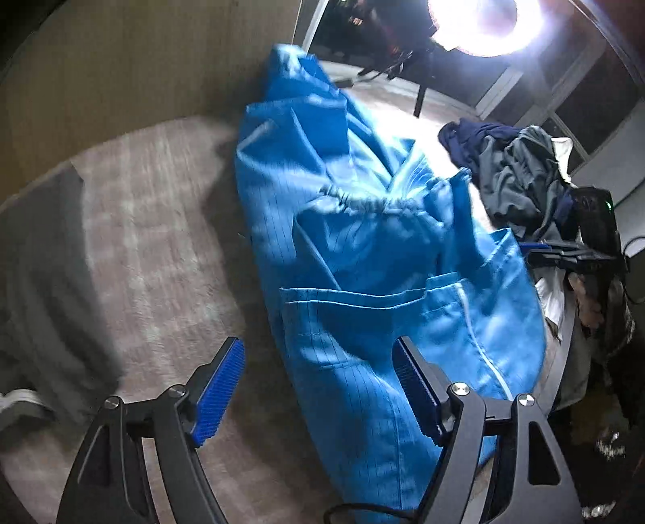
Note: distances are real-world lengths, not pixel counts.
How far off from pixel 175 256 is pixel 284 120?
0.155m

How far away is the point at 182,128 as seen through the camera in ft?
0.709

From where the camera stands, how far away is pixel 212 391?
0.075 meters

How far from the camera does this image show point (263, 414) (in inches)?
5.52

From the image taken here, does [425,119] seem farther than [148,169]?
Yes

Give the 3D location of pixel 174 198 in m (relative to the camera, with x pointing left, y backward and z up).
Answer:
(0.127, -0.182, 0.065)

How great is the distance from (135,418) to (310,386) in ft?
0.305

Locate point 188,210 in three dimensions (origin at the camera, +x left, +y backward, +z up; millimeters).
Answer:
(111, -182, 52)

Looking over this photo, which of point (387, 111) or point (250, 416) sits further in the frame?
point (387, 111)

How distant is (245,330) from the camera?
6.31 inches

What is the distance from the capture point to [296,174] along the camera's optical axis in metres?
0.196

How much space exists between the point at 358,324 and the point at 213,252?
0.118 m

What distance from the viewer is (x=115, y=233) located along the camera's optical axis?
152 mm

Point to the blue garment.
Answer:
(363, 261)

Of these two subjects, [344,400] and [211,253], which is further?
[211,253]

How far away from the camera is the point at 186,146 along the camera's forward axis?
20.8cm

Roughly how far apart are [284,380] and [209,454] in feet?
0.251

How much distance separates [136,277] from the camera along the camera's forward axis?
0.484ft
